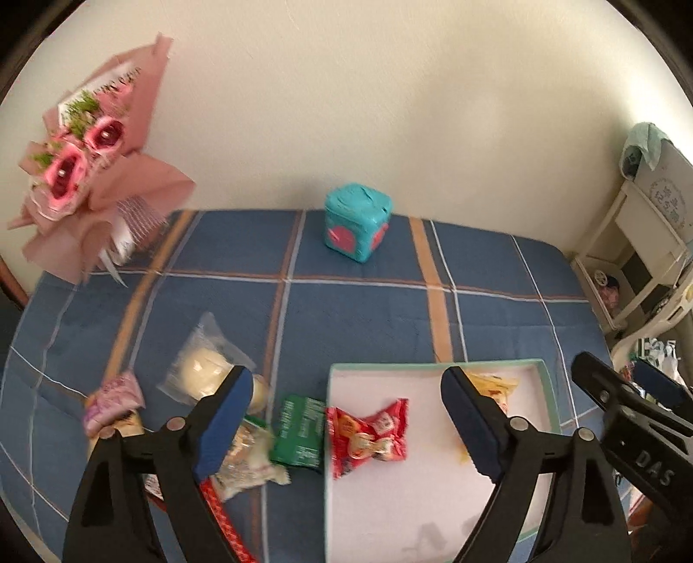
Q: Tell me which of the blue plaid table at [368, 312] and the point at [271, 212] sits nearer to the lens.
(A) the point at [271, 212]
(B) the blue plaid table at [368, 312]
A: B
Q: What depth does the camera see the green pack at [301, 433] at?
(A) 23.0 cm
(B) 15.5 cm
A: A
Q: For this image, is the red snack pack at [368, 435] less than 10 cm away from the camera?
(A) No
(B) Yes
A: A
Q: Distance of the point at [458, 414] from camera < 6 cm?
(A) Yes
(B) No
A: B
